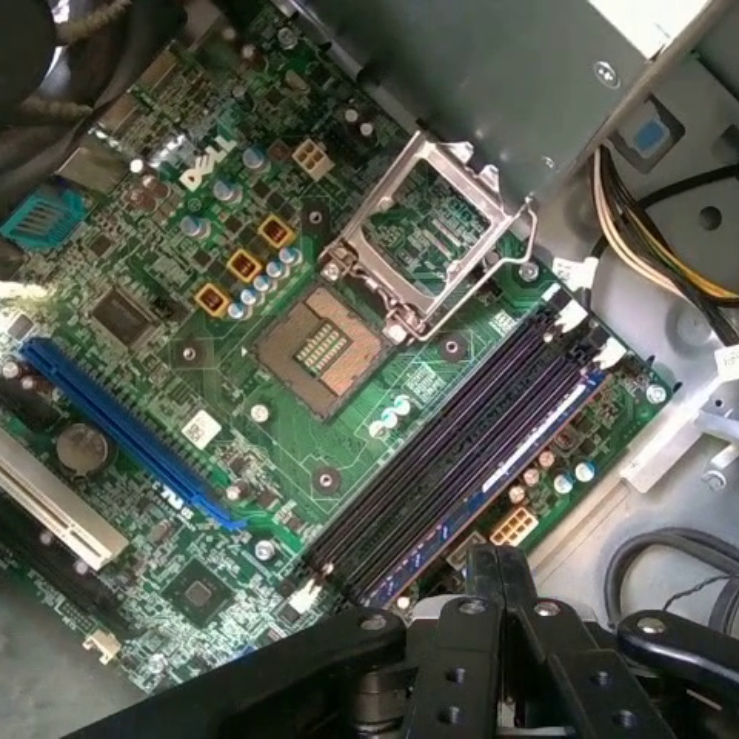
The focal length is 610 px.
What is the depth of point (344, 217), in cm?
24.1
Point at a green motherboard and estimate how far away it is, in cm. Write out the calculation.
Pixel: (183, 296)
Edge pixels: (55, 610), (386, 116)
Apparent size = sqrt((386 - 55)^2 + (610 - 116)^2) = 595 px
Real size: about 24.3 cm
Distance = focal length * real size / apparent size = 610 * 24.3 / 595 = 24.9 cm
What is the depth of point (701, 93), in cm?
25.0
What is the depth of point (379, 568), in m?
0.245
